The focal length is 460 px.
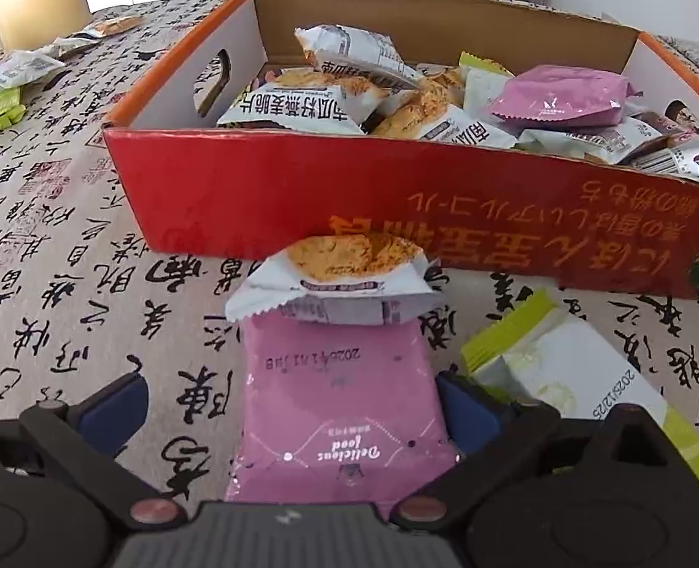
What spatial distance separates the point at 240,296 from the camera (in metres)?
0.135

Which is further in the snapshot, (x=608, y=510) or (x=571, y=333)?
(x=571, y=333)

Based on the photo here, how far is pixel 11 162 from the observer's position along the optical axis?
25.9cm

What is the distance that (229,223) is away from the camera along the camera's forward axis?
0.589 ft

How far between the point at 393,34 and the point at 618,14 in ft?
4.419

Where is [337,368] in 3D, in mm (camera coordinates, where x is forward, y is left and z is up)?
(144, 4, -26)

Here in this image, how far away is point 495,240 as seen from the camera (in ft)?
0.566

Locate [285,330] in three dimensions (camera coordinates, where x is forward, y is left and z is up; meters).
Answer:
(0.152, 0.021, -0.016)

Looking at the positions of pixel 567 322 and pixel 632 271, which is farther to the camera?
pixel 632 271

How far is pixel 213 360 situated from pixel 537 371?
0.379 ft

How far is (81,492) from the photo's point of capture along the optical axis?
0.197 feet

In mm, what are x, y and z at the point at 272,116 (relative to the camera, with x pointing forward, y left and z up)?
(185, 32, 72)

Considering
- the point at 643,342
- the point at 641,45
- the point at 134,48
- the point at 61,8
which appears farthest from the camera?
the point at 61,8

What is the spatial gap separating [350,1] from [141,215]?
235 mm

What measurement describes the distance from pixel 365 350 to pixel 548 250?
0.087 m

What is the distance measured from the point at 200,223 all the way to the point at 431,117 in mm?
113

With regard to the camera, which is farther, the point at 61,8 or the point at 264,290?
the point at 61,8

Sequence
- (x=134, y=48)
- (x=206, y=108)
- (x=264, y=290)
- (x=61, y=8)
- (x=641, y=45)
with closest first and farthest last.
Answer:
(x=264, y=290) → (x=206, y=108) → (x=641, y=45) → (x=134, y=48) → (x=61, y=8)

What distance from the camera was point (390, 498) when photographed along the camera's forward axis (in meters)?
0.122

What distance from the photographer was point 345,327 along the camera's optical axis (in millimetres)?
153

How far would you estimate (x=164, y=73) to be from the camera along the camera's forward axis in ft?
0.609

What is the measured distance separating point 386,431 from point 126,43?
19.09 inches

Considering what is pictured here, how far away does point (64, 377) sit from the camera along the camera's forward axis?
15.6cm
